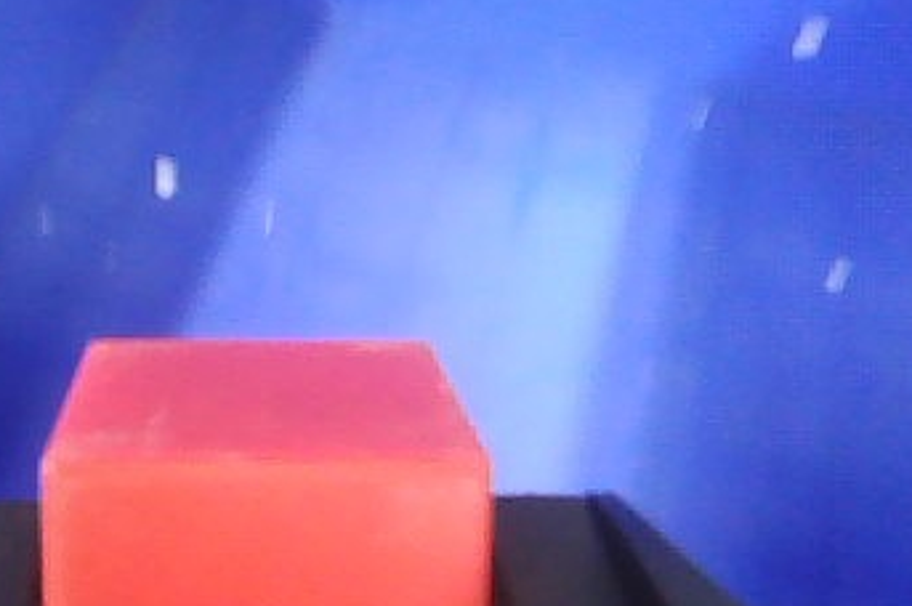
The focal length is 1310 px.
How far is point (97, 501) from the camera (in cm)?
9.5
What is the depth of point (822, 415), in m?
0.363
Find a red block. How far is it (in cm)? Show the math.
Location: (269, 508)
Opposite edges: (46, 602), (487, 602)
Apparent size = 487 - 46 = 441 px
Physical size ≈ 3.3 cm
Distance = focal length · physical size / apparent size = 1310 · 3.3 / 441 = 9.8 cm
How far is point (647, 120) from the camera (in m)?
0.436
